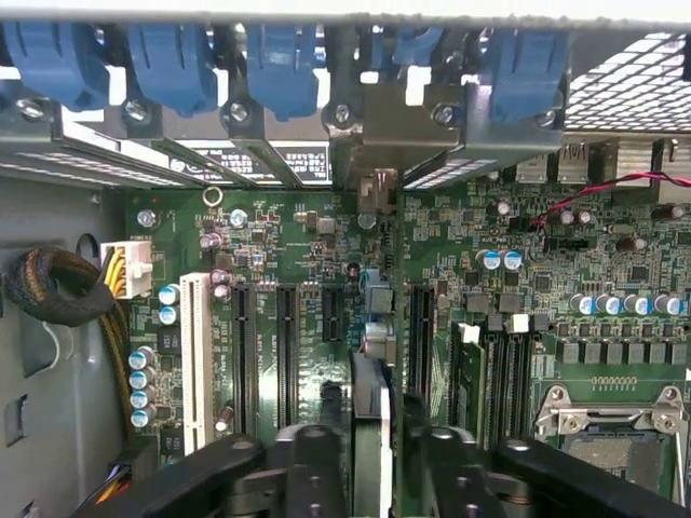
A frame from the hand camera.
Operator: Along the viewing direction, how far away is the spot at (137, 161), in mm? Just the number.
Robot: 122
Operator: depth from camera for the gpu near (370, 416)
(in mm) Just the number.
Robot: 126
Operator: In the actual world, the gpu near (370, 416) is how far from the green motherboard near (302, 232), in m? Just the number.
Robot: 0.094
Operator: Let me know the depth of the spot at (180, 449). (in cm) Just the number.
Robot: 19.8
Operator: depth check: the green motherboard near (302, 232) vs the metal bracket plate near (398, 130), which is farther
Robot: green motherboard
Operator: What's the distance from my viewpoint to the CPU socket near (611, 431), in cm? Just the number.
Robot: 20.4
